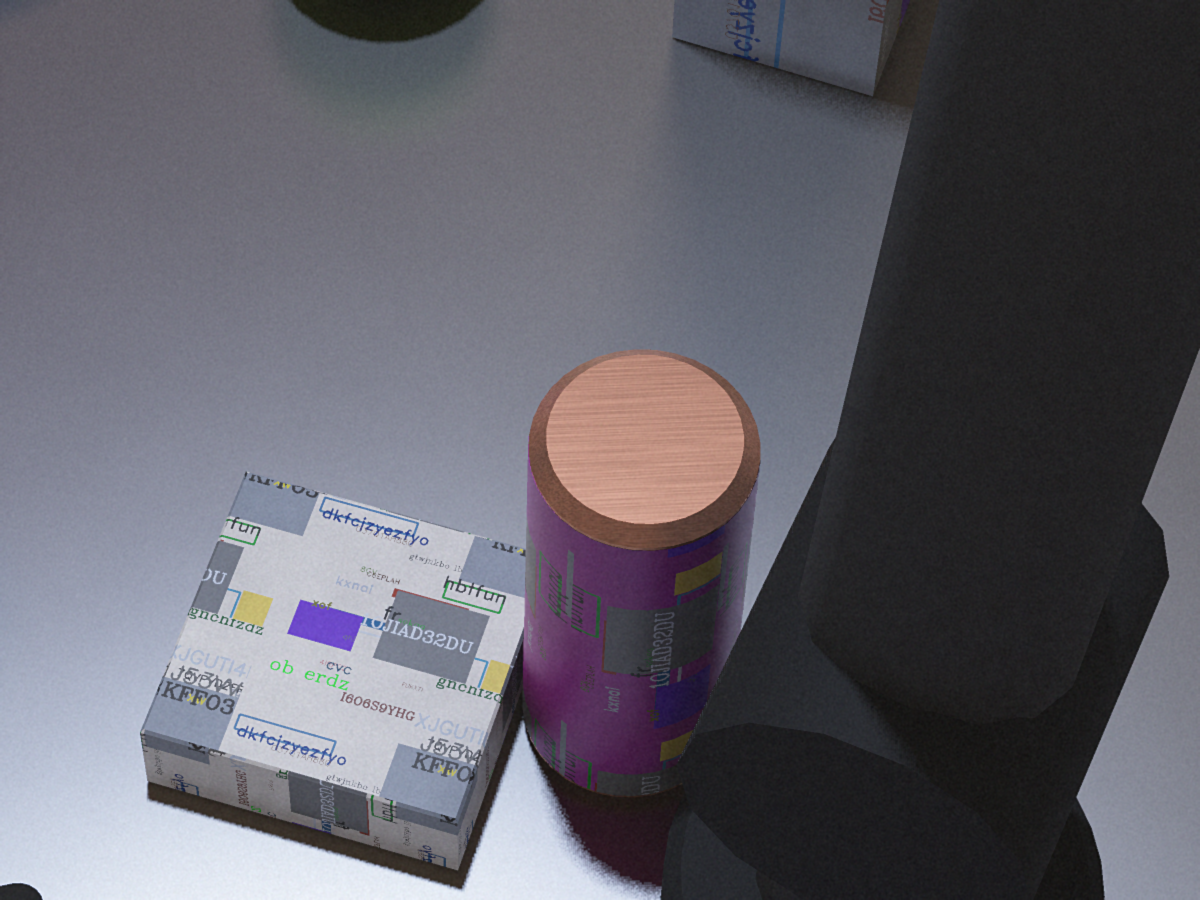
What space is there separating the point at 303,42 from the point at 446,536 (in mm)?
183

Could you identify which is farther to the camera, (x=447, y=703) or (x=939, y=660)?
(x=447, y=703)

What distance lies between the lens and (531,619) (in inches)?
38.97

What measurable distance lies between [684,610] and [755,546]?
0.408 ft

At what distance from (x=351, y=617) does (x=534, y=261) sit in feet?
0.45

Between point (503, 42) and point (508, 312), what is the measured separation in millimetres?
90

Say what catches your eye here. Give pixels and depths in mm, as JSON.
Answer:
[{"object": "box", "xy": [344, 671], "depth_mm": 1022}]

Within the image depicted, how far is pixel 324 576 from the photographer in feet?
3.40

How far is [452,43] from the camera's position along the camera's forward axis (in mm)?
1158

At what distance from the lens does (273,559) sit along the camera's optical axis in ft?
3.41

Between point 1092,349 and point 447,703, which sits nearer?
point 1092,349

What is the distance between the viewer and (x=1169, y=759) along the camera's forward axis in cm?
104.7

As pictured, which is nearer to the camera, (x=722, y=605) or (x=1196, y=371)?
(x=722, y=605)

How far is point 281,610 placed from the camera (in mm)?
1031

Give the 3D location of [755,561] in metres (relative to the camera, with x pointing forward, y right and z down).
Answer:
(1.074, 0.041, 0.029)

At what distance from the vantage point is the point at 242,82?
1149 mm

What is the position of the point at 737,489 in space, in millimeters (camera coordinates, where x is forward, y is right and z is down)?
(931, 31, 9)

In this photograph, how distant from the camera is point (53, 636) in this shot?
3.468ft
